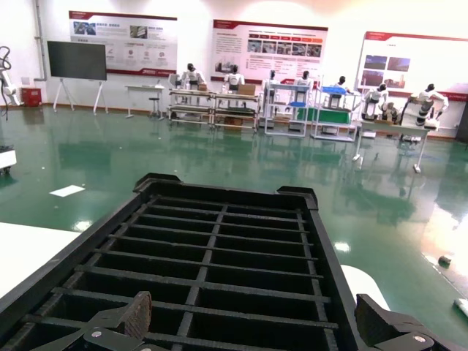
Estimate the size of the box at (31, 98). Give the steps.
Actual size: about 40.3 cm
Edges: (31, 88), (31, 106)
Size in pixels = 106 - 88 = 18 px
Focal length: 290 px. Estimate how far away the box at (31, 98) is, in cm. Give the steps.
Depth = focal length * actual size / size in pixels = 290 * 40.3 / 18 = 649.3 cm
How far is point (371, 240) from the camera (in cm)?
224.1
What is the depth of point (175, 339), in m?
0.257
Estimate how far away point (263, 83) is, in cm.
635.5
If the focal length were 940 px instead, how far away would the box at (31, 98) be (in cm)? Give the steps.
Depth = focal length * actual size / size in pixels = 940 * 40.3 / 18 = 2104.6 cm
